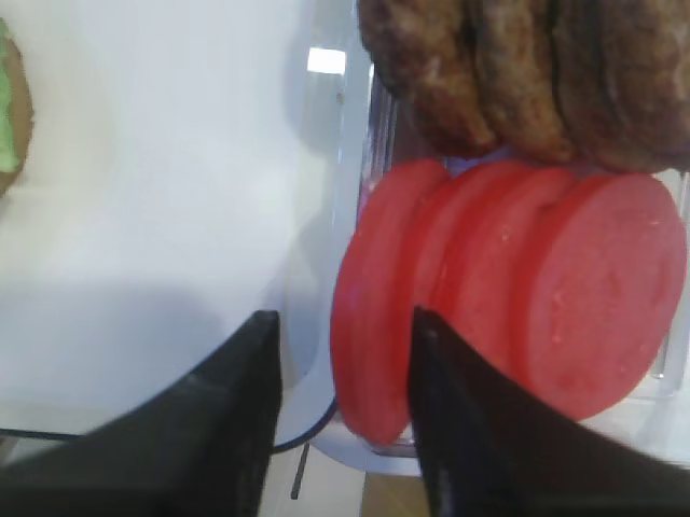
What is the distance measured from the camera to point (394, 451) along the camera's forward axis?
0.200m

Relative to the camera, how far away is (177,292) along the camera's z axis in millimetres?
189

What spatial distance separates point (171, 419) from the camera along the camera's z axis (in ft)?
0.236

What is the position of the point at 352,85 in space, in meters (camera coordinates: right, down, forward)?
(0.001, -0.055, 0.184)

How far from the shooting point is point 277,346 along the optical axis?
0.365 feet

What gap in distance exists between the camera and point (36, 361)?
0.189 m

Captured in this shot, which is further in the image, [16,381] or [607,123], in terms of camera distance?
[16,381]

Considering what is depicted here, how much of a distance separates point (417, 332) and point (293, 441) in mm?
85

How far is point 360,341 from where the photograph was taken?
0.413 feet

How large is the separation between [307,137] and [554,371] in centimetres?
11.1

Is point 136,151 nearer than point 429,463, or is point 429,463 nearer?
point 429,463

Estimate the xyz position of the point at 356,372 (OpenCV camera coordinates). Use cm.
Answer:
(0.2, 3.1, 12.7)

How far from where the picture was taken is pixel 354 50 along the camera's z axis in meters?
0.183

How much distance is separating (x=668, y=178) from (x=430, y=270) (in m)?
0.110

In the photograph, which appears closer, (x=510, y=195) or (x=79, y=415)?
(x=510, y=195)

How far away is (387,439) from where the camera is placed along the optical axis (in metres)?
0.144

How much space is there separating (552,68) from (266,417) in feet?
0.374

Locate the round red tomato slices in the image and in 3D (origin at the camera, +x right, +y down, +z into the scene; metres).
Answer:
(507, 296), at (0.045, 0.015, 0.149)
